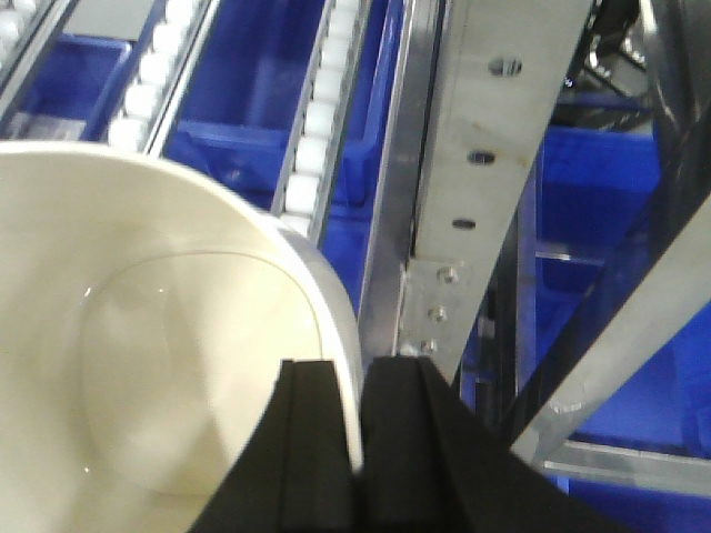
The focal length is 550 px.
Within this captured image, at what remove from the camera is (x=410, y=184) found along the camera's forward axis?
1.206ft

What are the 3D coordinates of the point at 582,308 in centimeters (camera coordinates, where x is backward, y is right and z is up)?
(-35.7, 14.7, -3.9)

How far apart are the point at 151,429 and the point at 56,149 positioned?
0.313ft

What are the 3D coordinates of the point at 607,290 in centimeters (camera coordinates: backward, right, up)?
(-32.0, 14.6, -2.4)

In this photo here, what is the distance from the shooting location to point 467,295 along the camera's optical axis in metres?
0.352

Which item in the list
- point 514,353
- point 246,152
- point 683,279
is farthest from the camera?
point 246,152

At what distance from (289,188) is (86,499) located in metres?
0.265

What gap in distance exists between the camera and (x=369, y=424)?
91 mm

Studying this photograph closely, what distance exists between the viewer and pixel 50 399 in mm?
163

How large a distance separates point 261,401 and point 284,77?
31.96 inches

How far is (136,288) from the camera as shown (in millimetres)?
176

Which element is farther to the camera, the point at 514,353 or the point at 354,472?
the point at 514,353

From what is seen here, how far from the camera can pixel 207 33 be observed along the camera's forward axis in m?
0.497

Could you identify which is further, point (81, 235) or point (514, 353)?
point (514, 353)

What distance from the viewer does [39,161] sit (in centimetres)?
12.4

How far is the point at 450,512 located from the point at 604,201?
96.7 cm

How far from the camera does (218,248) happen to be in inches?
6.54

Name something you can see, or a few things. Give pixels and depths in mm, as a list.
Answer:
- steel upright post [467, 189]: 273 mm
- white bin [146, 334]: 178 mm
